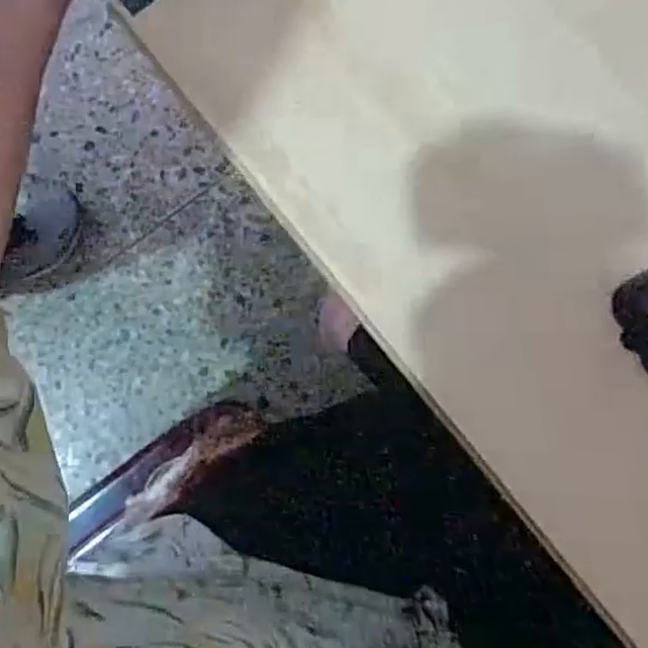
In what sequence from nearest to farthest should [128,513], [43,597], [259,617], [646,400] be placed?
[43,597], [259,617], [646,400], [128,513]

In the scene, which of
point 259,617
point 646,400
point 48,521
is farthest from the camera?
point 646,400

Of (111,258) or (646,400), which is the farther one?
(111,258)

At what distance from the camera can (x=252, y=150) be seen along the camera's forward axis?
0.355 metres

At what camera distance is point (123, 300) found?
104.9cm

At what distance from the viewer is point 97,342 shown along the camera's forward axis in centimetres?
103.7

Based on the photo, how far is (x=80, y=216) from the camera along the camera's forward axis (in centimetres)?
104.5

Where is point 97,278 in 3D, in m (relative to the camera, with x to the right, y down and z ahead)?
(-0.369, -0.074, 1.052)

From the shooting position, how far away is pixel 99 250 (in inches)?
41.47

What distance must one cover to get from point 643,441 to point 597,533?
0.069 metres

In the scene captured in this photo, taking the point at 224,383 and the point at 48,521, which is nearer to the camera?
the point at 48,521

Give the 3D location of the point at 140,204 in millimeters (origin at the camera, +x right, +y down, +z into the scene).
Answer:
(-307, -197, 1071)

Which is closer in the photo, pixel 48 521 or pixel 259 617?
pixel 48 521

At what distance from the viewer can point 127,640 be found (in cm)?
23.6

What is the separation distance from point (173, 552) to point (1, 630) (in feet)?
1.043

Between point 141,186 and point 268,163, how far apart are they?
0.778 meters

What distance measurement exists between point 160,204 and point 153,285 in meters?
0.136

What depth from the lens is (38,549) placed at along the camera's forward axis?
0.219m

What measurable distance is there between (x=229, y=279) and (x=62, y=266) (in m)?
0.274

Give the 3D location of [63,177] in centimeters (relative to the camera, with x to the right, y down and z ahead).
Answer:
(-43.0, -23.9, 103.6)

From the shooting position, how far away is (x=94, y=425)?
102.5 cm

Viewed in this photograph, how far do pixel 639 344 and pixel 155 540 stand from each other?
34.6 centimetres

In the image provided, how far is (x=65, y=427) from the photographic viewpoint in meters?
1.021
